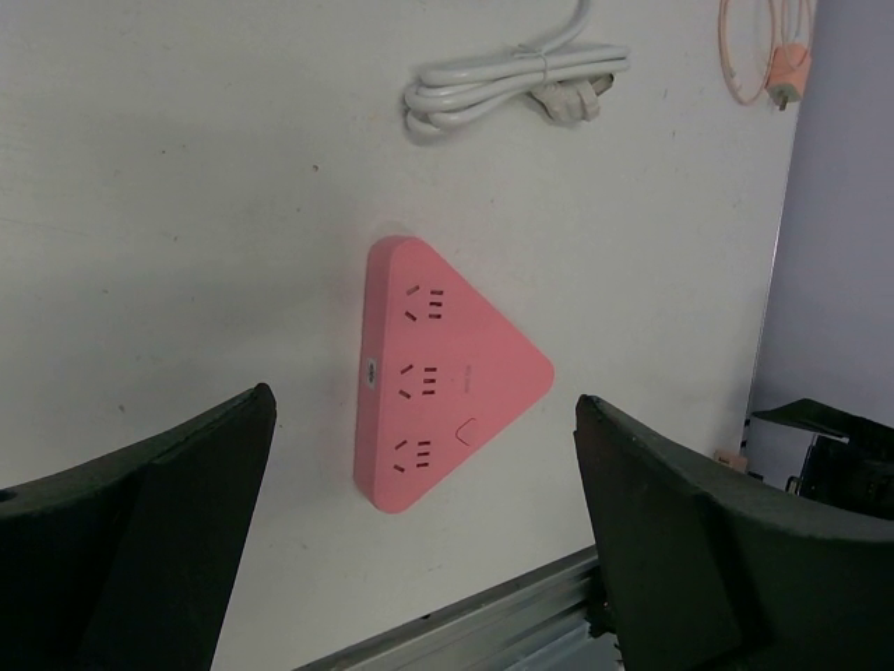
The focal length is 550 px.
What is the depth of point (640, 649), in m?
0.10
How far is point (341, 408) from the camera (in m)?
0.31
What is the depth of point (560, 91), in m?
0.34
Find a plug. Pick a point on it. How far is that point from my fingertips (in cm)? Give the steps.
Where the fingertips would meet: pixel (423, 404), depth ≈ 14.9 cm
Plug: pixel (789, 69), depth ≈ 55.3 cm
Ahead = object depth - fingertip depth = 55.3 - 14.9 = 40.4 cm
Right of the fingertips ≈ 35.9 cm
Down from the fingertips ≈ -29.4 cm
Distance = sqrt(ahead^2 + right^2 + down^2) = sqrt(40.4^2 + 35.9^2 + (-29.4)^2) = 61.5 cm
